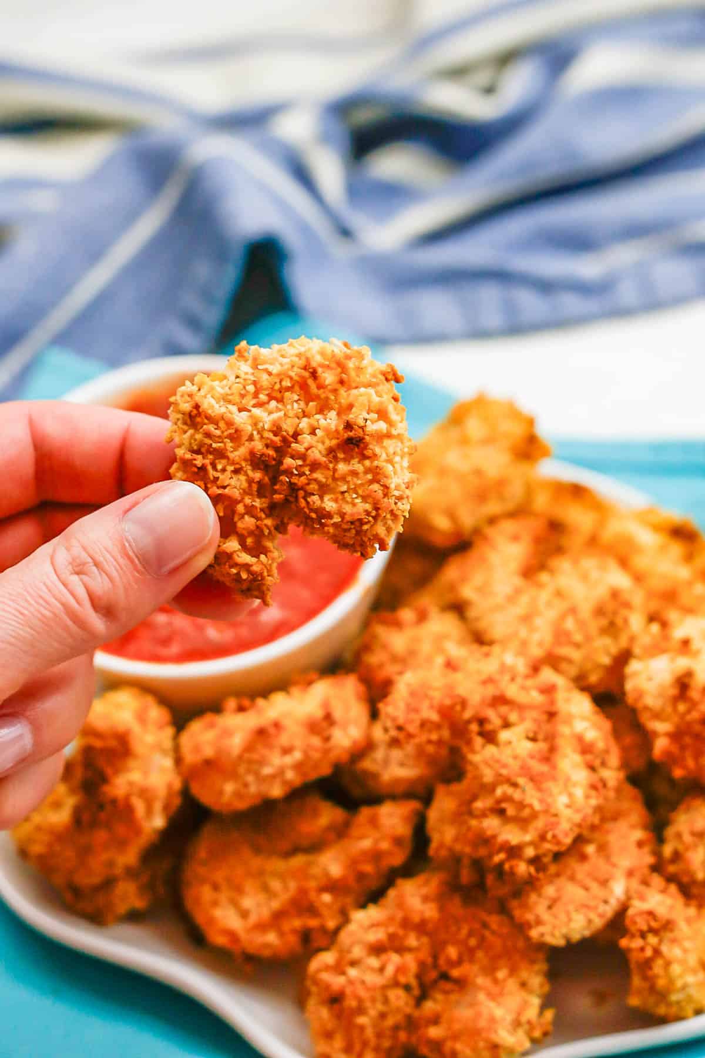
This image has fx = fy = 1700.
What is the depth value of the small white dipping bowl seen at (248, 662) in inches? Answer: ~14.4 in
Estimate the camera's range to point (618, 528). Answer in inches. Answer: ~15.2 in
what depth is point (127, 899) at
Answer in inches. Answer: ~14.2 in
Please tell me the depth of point (479, 695) as seen from the camera. Answer in inches. Answer: ~13.6 in
Between point (582, 767) and point (127, 899), what's the distance in inches? Answer: ~4.0 in
What depth does the camera see point (582, 767) at in inches? Answer: ~13.3 in
